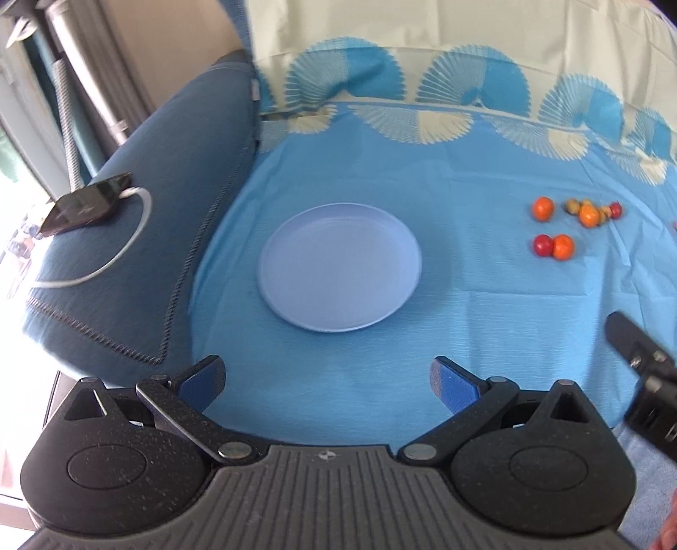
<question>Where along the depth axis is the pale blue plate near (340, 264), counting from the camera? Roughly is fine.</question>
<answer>It's 40 centimetres away.</answer>
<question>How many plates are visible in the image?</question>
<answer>One plate</answer>
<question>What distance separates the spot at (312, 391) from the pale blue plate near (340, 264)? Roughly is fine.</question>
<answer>~16 centimetres</answer>
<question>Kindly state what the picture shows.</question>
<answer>The picture shows a gripper facing a blue cloth that holds a pale blue plate and a small group of red, orange and brownish round items, with a phone on a padded armrest to the left.</answer>
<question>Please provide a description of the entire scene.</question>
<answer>A pale blue plate lies on a blue cloth with a cream section and a fan-shaped pattern, and several small red, orange and brownish round items rest to its right. On the left, a phone with a white cable attached sits on a dark blue padded armrest. The black jaws of a gripper extend into view from the bottom.</answer>
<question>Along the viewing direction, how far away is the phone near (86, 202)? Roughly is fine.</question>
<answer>I'd estimate 29 centimetres.</answer>
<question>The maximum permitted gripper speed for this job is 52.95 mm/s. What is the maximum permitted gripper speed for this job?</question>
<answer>The maximum permitted gripper speed is 52.95 mm/s.</answer>
